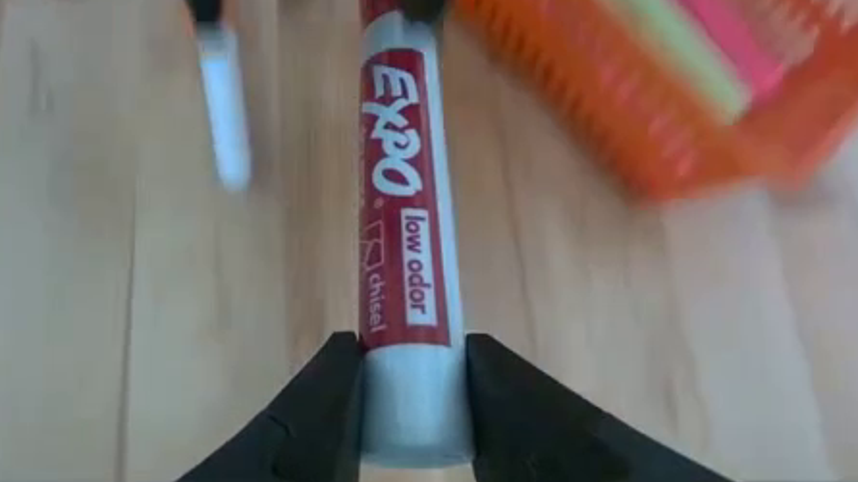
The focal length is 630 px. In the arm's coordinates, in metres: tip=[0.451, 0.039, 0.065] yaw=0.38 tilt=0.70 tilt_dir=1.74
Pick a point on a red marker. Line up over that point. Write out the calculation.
Red marker: at (400, 187)
Spot straight below the gripper: (413, 353)
Error right in the picture ≈ -0.004 m
Error up in the picture ≈ 0.027 m
Picture right, in the arm's axes = (cos(yaw), sin(yaw)) = (cos(0.38), sin(0.38)) = (0.929, 0.371)
Picture up, in the arm's axes = (-sin(yaw), cos(yaw)) = (-0.371, 0.929)
Move = error right × picture right + error up × picture up = -0.004 × (0.929, 0.371) + 0.027 × (-0.371, 0.929) = (-0.014, 0.024) m
Target = tip + move = (0.451, 0.039) + (-0.014, 0.024) = (0.437, 0.063) m
Length of the move = √((-0.014)² + 0.024²) = 0.028 m
Lined up to begin with (within 0.02 m)? 0.028 ≥ 0.02, so no
